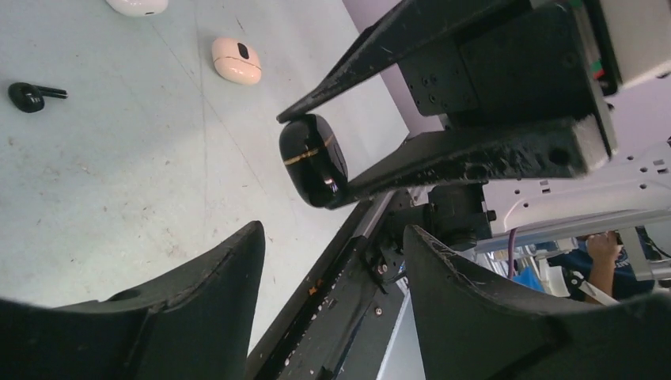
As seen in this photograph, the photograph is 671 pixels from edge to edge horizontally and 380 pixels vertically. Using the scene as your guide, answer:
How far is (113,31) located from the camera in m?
0.271

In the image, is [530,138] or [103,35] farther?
[103,35]

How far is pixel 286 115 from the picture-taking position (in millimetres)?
165

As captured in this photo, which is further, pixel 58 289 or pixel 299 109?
pixel 58 289

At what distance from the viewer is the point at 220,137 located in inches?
12.82

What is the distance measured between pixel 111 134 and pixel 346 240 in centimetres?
29.2

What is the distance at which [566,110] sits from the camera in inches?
4.93

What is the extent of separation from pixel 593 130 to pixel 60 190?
0.930 feet

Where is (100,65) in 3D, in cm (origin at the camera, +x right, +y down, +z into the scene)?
(-18.1, -9.5, 25.6)

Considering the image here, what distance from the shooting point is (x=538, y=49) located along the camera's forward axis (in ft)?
0.399

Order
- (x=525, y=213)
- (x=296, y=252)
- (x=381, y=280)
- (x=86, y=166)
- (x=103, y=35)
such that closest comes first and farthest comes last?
(x=86, y=166) < (x=103, y=35) < (x=296, y=252) < (x=525, y=213) < (x=381, y=280)

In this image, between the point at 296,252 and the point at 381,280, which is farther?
the point at 381,280

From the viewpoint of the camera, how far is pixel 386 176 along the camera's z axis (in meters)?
0.164

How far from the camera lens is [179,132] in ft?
0.957

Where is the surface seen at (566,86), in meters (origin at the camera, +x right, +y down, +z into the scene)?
(0.082, -0.037, 0.120)

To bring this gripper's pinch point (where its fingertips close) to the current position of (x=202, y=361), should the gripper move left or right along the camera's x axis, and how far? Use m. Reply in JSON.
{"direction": "left", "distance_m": 0.031}

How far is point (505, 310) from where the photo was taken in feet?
0.200

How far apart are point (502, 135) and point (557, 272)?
55.67 inches

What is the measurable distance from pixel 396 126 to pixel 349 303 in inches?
15.34

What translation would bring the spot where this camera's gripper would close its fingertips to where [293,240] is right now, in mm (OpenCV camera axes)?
(-45, 35, 212)

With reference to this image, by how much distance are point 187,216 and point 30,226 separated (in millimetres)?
98

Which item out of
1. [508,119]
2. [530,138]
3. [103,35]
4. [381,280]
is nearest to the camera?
[530,138]

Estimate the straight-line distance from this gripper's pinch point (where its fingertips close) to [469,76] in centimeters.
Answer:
9.4

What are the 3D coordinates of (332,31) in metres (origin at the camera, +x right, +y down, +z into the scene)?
(-0.009, -0.269, 0.572)

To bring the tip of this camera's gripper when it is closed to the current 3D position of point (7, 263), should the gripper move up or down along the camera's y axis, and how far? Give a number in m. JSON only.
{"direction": "down", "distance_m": 0.022}

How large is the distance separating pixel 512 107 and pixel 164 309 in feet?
0.478

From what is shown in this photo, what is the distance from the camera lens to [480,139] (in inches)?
5.73
